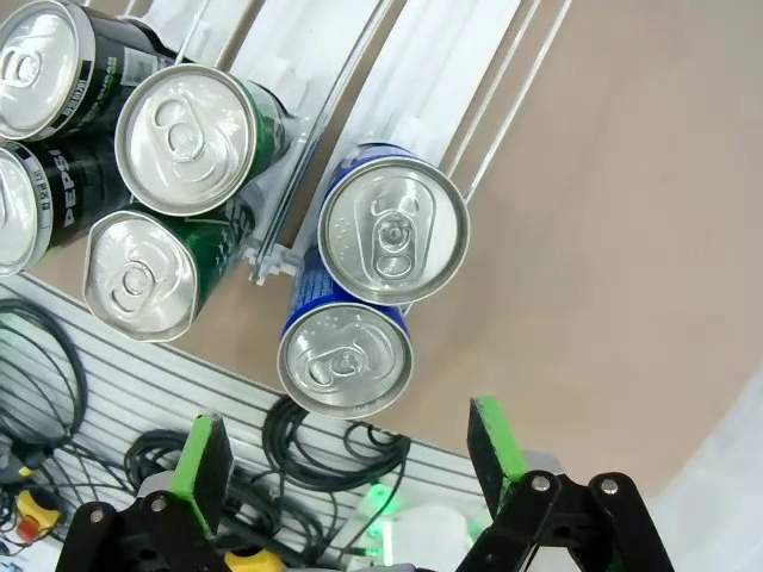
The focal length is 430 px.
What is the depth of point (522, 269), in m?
0.308
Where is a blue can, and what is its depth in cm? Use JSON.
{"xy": [347, 359], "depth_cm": 16.0}
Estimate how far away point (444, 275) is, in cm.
15.1
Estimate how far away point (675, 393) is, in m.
0.381
